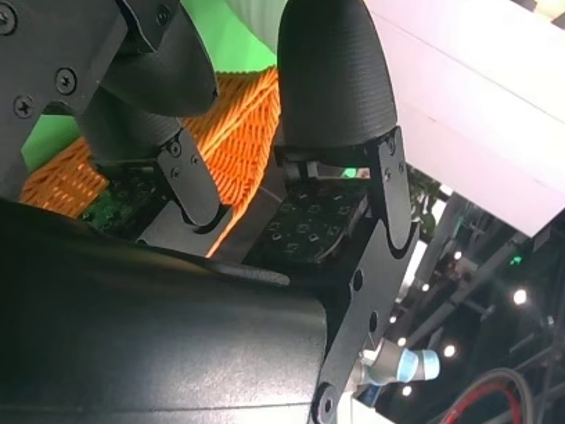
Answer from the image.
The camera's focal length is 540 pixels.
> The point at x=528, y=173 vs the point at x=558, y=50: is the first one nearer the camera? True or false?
False
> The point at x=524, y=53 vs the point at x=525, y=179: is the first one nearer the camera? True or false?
True
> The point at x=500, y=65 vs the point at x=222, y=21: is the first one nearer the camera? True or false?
False
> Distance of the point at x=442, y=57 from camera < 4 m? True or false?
True
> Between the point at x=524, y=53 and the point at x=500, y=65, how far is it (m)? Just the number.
0.12
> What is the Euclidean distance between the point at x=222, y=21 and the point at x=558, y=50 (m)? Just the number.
2.12
